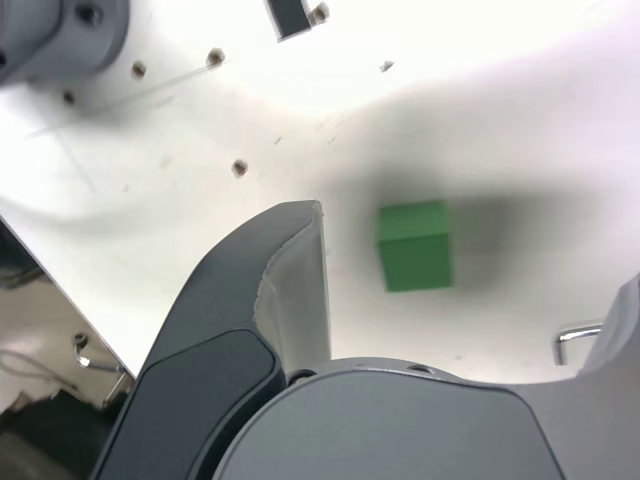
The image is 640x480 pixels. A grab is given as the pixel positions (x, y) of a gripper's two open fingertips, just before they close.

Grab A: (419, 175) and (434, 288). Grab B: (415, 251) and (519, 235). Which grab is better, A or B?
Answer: A

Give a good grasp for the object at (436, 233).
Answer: [[367, 243], [466, 232]]

